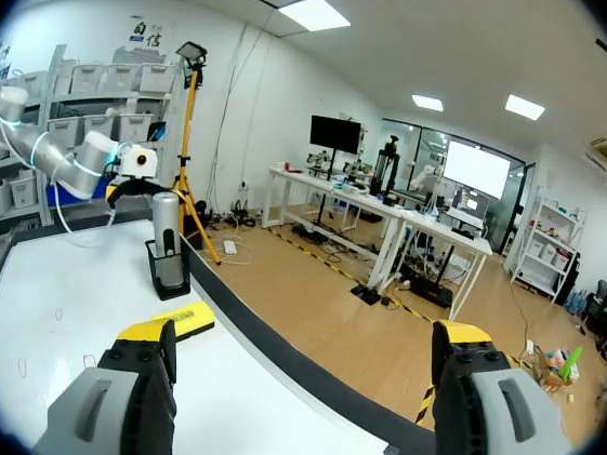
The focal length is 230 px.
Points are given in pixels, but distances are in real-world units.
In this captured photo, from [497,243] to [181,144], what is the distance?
249.48 inches

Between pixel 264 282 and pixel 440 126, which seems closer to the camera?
pixel 264 282

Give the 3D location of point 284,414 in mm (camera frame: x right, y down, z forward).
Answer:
(-26, 246, 224)

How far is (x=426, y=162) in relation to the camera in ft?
15.933

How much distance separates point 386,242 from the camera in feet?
5.840

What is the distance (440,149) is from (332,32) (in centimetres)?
384.2

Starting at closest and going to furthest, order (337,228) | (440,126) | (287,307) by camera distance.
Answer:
(287,307) < (337,228) < (440,126)

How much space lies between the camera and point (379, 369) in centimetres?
112.7

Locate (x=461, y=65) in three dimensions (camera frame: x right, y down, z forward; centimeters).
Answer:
(201.8, -206.9, 181.4)

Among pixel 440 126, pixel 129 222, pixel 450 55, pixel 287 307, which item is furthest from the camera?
pixel 440 126

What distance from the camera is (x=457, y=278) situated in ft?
7.286

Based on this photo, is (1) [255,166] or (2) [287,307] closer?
(2) [287,307]

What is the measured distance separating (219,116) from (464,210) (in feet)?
9.261

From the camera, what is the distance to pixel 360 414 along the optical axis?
235mm

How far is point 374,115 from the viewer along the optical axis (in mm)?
4945

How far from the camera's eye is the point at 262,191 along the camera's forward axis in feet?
10.743

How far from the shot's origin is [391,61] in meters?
2.534

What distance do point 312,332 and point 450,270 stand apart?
6.353 ft

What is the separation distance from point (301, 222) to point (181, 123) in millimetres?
1847

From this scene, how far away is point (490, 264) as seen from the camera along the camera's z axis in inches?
122.83

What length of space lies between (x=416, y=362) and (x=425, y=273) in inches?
54.45

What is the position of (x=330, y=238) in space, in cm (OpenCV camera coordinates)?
(31.2, 12.5, 262.7)
